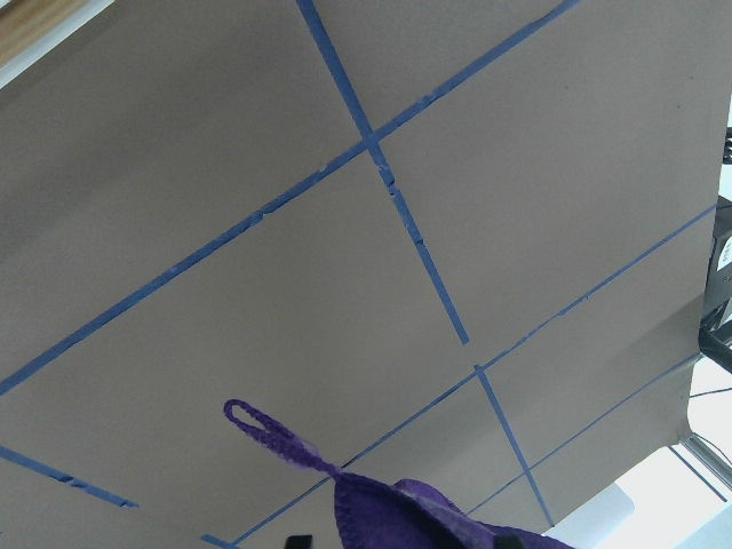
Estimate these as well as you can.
Estimate the camera's range to pixel 442,378. Answer in inches. Just the number.

26.7

If I drew a straight line from pixel 442,378 to pixel 530,270, how long would it be (inches)? Just the number.

6.9

Pixel 340,101 and pixel 530,270: which is further from the camera?

pixel 530,270

Now find how far pixel 340,101 is from pixel 406,459. Answer in inches. Just the number.

21.3

More than 59 inches between the camera and pixel 406,459? Write 1 for yes and 0 for no.

0

Find the depth of pixel 267,520. Answer in inches. Just the number.

27.1

